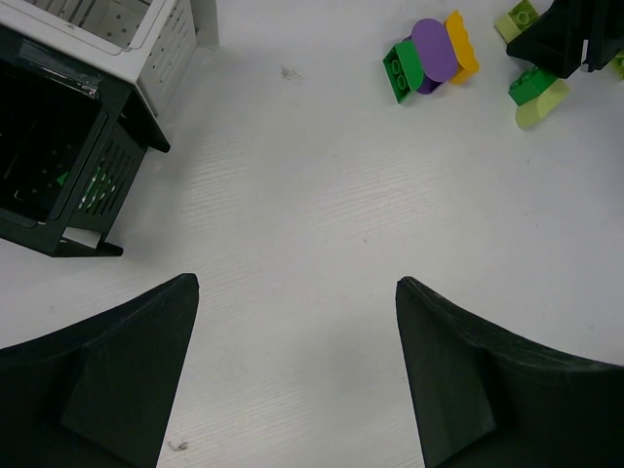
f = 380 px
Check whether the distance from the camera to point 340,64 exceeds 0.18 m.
Yes
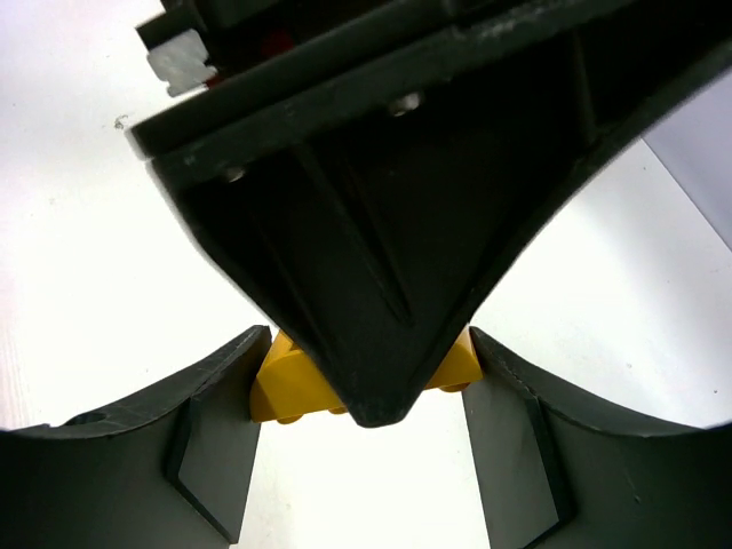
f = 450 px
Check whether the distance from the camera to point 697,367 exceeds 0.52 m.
No
